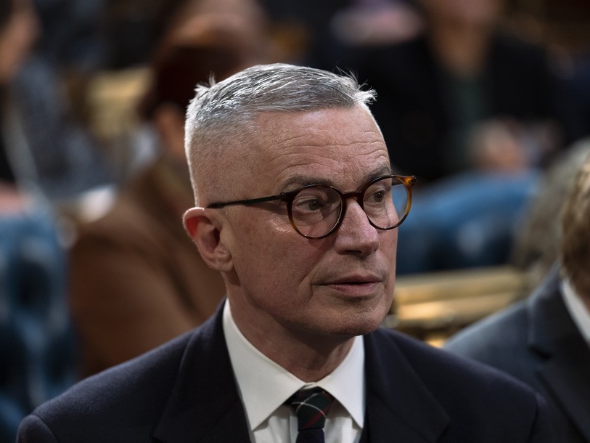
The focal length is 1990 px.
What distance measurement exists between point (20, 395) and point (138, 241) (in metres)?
0.52

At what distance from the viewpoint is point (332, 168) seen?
113 inches

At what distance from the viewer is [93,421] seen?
3051 millimetres

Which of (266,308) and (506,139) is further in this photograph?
(506,139)

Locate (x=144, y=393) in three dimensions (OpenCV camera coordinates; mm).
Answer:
(-239, 273, 3151)

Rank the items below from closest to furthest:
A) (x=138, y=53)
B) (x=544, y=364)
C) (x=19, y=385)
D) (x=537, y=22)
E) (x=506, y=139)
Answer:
(x=544, y=364) < (x=19, y=385) < (x=506, y=139) < (x=138, y=53) < (x=537, y=22)

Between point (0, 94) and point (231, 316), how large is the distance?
3.54 m

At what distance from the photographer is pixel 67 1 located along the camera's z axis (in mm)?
9596

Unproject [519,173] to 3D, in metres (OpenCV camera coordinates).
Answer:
(0.92, -0.20, 8.13)

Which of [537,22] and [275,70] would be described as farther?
[537,22]

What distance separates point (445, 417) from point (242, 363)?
0.34m

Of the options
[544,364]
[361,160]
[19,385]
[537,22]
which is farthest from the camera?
[537,22]

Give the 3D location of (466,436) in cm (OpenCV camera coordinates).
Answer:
(28, 35, 322)

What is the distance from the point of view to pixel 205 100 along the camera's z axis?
3.13 metres

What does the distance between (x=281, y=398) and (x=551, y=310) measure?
108 centimetres

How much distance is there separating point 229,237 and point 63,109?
6319 millimetres

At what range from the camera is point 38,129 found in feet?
27.7

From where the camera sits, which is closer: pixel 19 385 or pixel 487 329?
pixel 487 329

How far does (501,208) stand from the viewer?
679 cm

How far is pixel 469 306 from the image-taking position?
558 centimetres

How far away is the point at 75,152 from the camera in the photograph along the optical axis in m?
8.85

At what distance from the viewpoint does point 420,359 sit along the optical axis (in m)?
3.43

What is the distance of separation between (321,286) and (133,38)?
7.18 meters
